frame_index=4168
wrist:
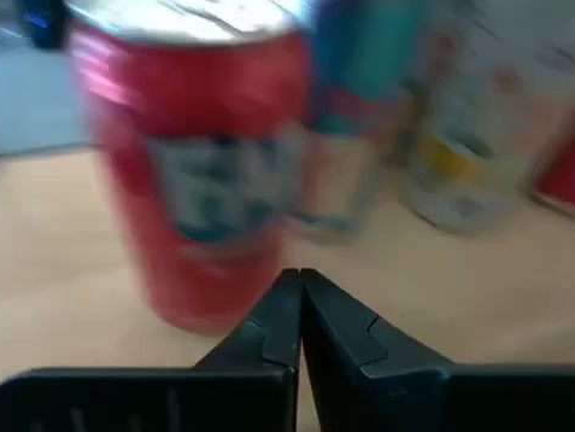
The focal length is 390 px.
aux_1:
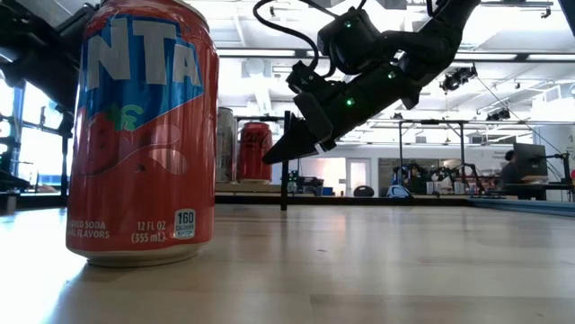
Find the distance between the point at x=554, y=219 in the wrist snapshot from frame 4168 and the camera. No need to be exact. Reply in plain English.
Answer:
Approximately 232 millimetres.
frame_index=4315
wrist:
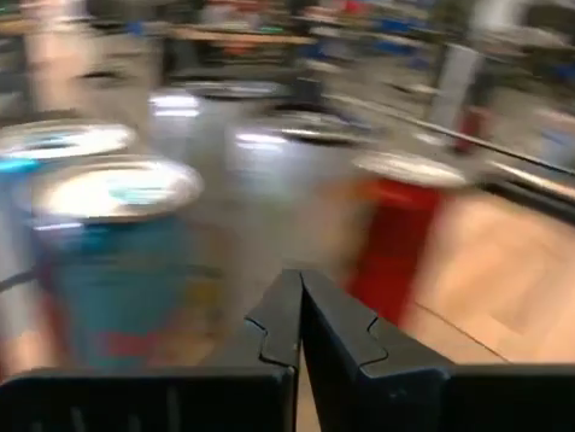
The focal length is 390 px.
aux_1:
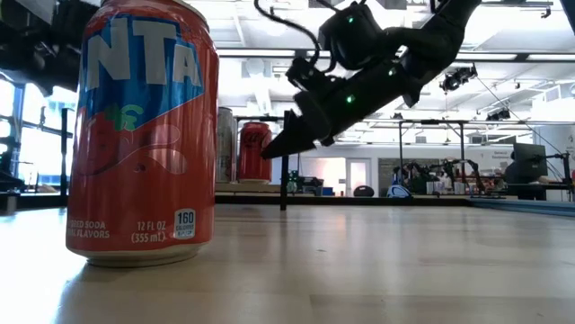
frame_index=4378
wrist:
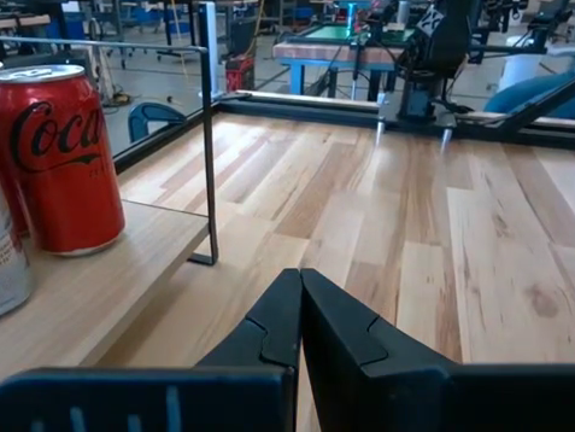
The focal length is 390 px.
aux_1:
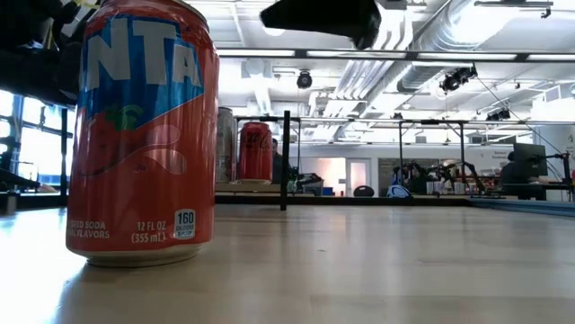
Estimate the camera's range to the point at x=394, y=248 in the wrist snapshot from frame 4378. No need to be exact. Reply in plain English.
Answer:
I'd estimate 380 millimetres.
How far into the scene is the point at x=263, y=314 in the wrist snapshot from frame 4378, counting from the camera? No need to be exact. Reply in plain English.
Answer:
Roughly 76 millimetres from the viewpoint.
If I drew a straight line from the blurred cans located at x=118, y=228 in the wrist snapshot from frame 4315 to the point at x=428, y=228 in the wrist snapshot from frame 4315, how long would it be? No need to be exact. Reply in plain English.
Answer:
My estimate is 155 millimetres.
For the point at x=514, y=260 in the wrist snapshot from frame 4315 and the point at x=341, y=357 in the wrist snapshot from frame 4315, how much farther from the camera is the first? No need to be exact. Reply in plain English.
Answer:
That's about 430 millimetres.
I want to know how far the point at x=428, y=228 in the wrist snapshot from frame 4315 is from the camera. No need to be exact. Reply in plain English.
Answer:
Approximately 209 millimetres.
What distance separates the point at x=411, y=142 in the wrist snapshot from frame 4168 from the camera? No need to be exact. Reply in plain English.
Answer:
I'd estimate 241 millimetres.
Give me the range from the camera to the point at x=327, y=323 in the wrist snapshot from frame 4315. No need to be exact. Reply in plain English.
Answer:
Approximately 75 millimetres.
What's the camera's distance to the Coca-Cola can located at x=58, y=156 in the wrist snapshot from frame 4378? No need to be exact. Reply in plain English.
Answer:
Estimated at 233 millimetres.
